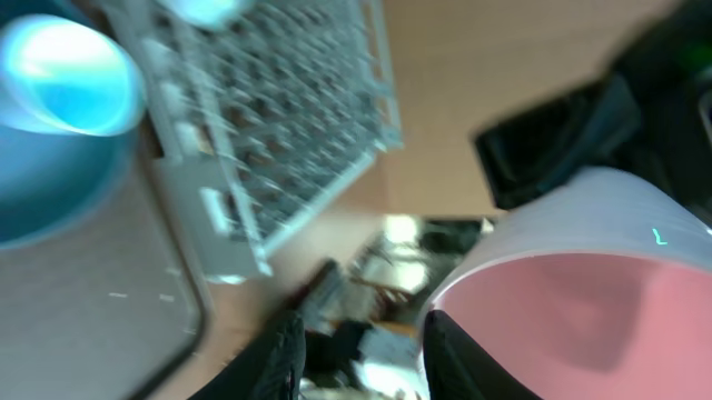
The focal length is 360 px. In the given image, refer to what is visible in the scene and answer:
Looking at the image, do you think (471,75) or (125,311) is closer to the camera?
(125,311)

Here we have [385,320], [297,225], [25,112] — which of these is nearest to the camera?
[25,112]

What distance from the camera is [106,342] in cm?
34.4

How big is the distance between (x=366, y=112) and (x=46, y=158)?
56.1cm

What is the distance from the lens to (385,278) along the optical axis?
3001 mm

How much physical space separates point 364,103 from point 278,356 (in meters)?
0.72

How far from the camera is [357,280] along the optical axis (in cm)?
270.6

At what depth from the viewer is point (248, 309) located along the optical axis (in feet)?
1.71

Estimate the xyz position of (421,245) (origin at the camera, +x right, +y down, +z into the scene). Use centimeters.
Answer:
(56.6, 39.8, 326.8)

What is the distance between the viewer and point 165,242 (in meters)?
0.40

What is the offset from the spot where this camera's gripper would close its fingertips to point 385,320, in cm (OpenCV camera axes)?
(16.9, 70.7, 214.0)

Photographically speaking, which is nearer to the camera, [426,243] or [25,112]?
[25,112]

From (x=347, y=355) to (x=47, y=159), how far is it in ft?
1.25

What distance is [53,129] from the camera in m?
0.25

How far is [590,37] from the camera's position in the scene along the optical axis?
670 millimetres

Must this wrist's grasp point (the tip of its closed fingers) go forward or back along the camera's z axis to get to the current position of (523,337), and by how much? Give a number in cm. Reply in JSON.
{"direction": "forward", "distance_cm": 2.3}

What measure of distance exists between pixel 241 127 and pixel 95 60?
22.6 cm

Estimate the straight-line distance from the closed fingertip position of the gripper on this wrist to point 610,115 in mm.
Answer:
131

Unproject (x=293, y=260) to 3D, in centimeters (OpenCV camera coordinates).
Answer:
(-11.1, 10.2, 61.6)

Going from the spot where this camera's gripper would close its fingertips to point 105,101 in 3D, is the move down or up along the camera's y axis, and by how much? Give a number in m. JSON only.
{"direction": "up", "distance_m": 0.110}

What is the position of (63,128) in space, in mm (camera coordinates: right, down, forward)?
(-200, -49, 243)

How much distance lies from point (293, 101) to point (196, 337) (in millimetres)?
370

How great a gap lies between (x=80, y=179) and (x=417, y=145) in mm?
734

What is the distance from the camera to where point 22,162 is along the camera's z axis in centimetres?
28.7

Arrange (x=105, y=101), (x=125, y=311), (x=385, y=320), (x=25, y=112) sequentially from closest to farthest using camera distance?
(x=25, y=112) < (x=105, y=101) < (x=125, y=311) < (x=385, y=320)

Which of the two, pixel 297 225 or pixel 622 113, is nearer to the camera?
pixel 622 113

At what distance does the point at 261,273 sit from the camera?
405 millimetres
